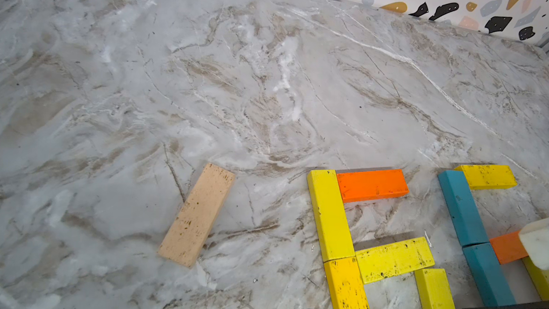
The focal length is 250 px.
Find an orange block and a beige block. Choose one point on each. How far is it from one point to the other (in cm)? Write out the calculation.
Orange block: pixel (370, 184), depth ≈ 27.8 cm
Beige block: pixel (197, 215), depth ≈ 21.4 cm
Difference in the image plane ≈ 17.4 cm
Depth difference = 27.8 − 21.4 = 6.4 cm
Distance = √(difference in the image plane² + depth difference²) = √(17.4² + 6.4²) = 18.5 cm
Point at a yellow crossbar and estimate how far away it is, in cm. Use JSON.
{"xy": [393, 259], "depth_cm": 24.9}
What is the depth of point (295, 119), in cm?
30.1
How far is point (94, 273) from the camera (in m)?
0.19
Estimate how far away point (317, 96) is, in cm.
32.6
